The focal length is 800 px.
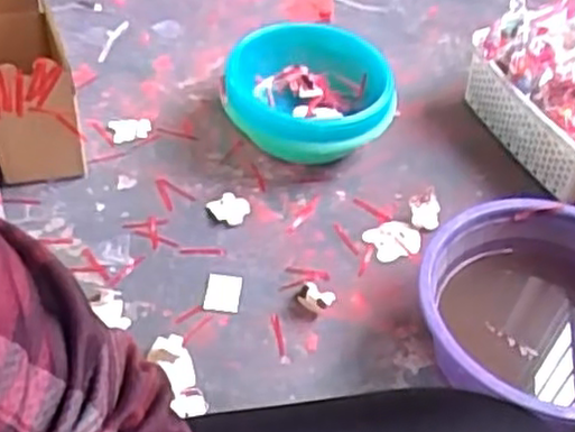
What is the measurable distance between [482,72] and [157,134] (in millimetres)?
471

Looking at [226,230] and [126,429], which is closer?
[126,429]

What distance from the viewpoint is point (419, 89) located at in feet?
4.290

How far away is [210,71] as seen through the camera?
4.133ft

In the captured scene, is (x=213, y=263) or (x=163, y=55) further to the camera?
(x=163, y=55)

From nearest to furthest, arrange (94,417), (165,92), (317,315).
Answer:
(94,417), (317,315), (165,92)

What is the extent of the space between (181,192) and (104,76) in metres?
0.283

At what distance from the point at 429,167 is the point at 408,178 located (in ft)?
0.115

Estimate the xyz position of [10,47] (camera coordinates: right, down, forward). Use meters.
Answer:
(-0.391, -0.236, 1.139)

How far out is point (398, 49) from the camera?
1.364 meters

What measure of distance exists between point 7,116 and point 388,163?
51.8 centimetres

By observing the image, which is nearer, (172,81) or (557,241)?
(557,241)

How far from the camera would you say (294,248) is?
1024mm

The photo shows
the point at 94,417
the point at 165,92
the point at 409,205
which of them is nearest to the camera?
the point at 94,417

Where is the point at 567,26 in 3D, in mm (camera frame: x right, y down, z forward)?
(382, -257, 1124)

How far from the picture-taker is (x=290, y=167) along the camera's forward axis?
1114 millimetres

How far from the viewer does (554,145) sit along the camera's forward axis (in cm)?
106.5

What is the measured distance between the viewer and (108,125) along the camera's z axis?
1164 millimetres

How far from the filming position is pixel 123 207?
105.3 cm

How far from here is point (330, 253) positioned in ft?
3.369

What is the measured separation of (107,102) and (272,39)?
10.45 inches

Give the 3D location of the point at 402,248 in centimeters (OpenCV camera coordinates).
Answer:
(15.1, 4.3, 104.6)

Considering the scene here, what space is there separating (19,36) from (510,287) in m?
0.750
